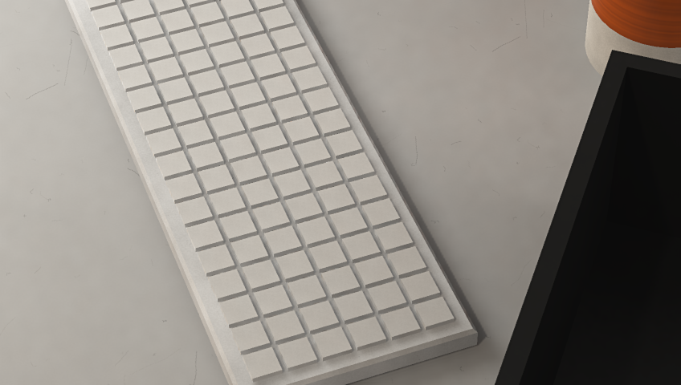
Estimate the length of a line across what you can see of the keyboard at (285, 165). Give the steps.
Real span ≈ 13.3 cm
Opposite edges: (158, 220), (367, 131)
Span in pixels = sqrt((367 - 158)^2 + (220 - 131)^2) = 227 px
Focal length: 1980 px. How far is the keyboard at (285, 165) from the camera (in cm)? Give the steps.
Depth = focal length * real span / span in pixels = 1980 * 13.3 / 227 = 116.0 cm
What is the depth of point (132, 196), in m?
1.12
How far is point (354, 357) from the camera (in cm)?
102.0
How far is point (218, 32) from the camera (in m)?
1.19
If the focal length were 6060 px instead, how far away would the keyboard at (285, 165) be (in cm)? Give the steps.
Depth = focal length * real span / span in pixels = 6060 * 13.3 / 227 = 355.1 cm
